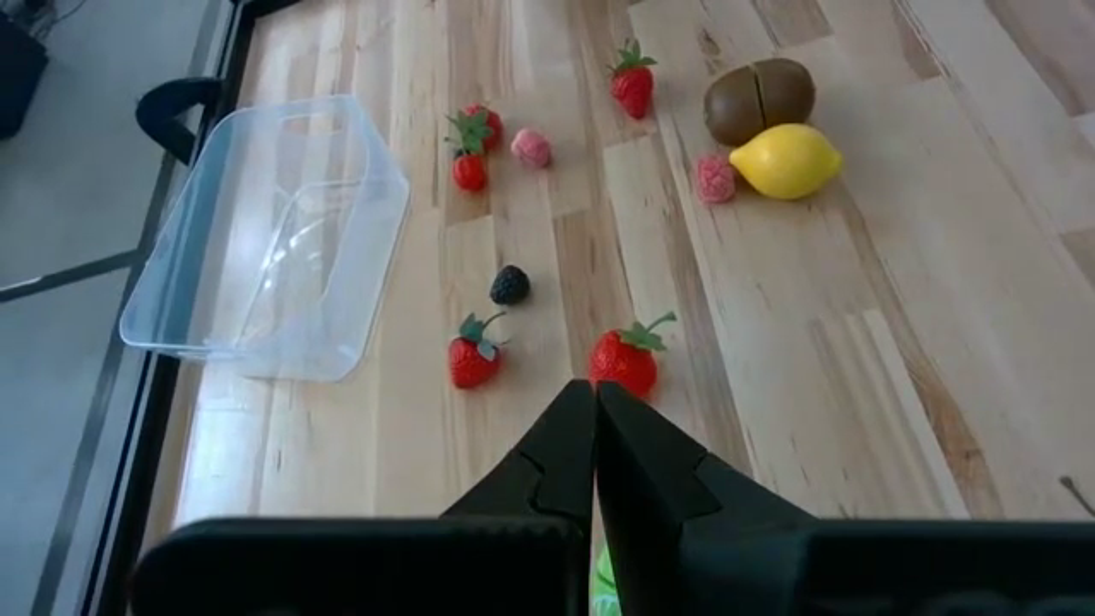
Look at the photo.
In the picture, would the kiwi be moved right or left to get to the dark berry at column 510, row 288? Left.
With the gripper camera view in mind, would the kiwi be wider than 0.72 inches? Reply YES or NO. YES.
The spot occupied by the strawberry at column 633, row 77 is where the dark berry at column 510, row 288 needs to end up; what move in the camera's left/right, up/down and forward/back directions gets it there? Right by 3.2 inches, then up by 5.8 inches, then forward by 1.2 inches.
